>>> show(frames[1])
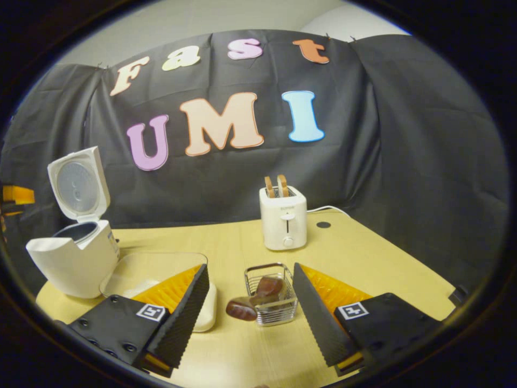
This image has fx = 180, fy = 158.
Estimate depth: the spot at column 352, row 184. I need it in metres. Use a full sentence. Relative to the camera, the spot at column 352, row 184 sits at a depth of 0.796 meters.
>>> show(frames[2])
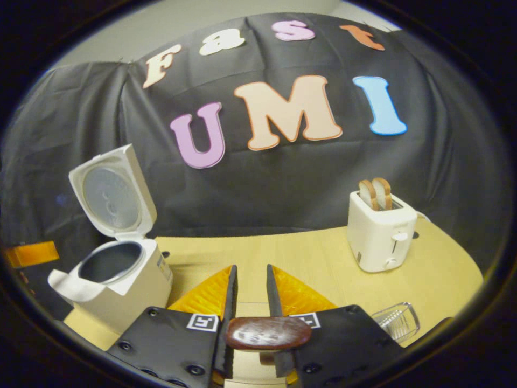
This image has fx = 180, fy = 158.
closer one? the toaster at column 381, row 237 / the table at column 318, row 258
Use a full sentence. Of the two, the toaster at column 381, row 237 and the table at column 318, row 258, the one nearest the camera is the toaster.
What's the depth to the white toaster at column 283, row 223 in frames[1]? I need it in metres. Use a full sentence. The depth of the white toaster at column 283, row 223 in frames[1] is 0.459 meters.
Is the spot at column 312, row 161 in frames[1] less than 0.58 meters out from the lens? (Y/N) N.
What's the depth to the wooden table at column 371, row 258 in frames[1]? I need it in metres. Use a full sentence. The depth at the wooden table at column 371, row 258 in frames[1] is 0.380 meters.
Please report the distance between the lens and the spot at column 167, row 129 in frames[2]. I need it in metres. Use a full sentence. The camera is separated from the spot at column 167, row 129 in frames[2] by 0.646 meters.
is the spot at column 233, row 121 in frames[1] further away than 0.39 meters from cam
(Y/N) Y.
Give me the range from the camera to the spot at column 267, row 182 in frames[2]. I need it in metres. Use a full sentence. By my estimate, the spot at column 267, row 182 in frames[2] is 0.646 meters from the camera.
